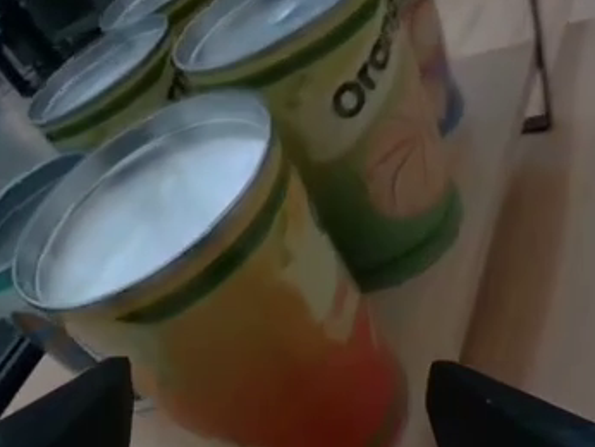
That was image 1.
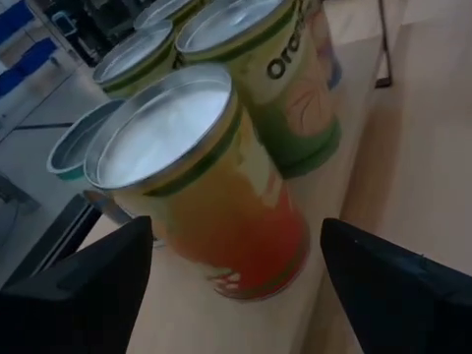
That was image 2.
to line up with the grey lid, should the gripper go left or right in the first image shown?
left

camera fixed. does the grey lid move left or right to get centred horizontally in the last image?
right

